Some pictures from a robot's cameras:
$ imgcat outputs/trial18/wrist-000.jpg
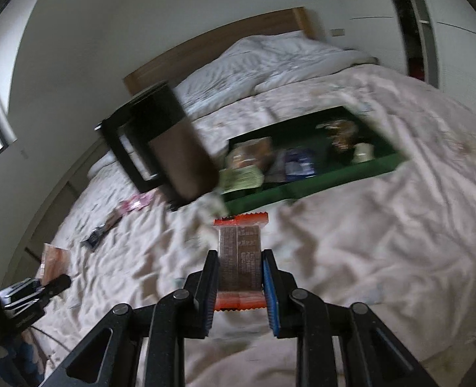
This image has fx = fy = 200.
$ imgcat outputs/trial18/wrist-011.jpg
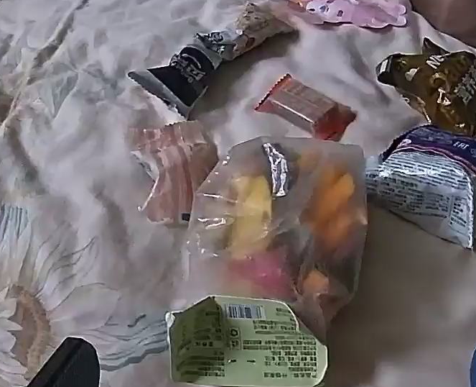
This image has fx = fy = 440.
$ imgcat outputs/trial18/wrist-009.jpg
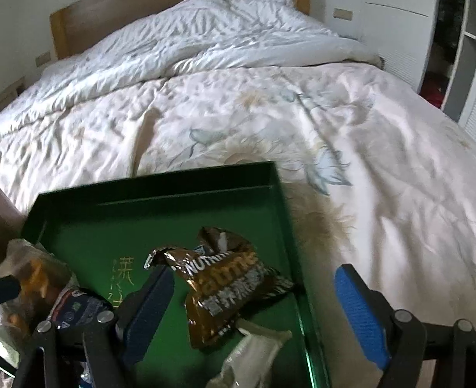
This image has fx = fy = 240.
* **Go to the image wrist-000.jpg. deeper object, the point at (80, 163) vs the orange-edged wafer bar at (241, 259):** point at (80, 163)
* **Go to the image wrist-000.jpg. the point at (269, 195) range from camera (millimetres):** 298
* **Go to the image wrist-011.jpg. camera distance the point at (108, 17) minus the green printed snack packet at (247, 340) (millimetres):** 232
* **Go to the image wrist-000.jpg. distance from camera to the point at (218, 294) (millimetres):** 99
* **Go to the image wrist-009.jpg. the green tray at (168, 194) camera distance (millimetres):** 248
